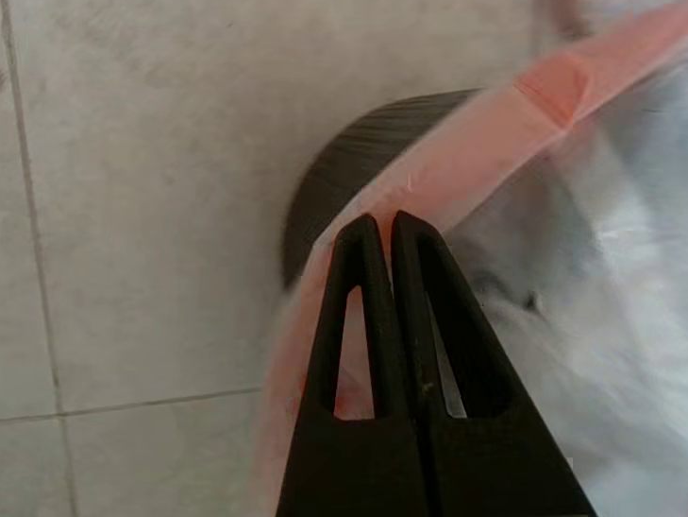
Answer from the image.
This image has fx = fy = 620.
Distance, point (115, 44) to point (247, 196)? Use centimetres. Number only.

11.0

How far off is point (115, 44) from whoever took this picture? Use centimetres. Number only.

32.8

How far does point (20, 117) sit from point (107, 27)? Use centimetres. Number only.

6.7

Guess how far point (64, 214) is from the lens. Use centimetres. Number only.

34.2

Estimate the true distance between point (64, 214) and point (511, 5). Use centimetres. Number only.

29.8

